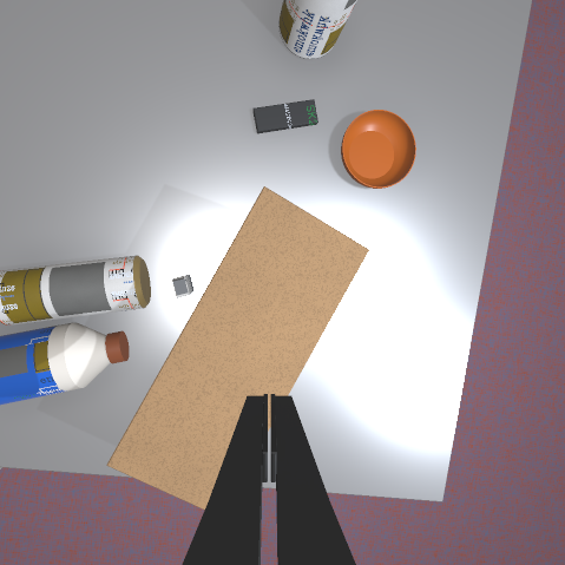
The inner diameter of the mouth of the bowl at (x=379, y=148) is 80mm.
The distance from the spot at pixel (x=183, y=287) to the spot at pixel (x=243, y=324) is 118mm.
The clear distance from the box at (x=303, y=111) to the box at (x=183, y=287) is 169mm.
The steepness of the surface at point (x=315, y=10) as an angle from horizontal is 90 deg.
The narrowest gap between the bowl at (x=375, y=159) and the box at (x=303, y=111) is 31mm.
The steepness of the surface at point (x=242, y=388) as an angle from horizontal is 0 deg.
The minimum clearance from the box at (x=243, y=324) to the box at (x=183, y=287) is 11mm.
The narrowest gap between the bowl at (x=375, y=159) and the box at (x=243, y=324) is 87mm.
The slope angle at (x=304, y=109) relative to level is 0 deg.
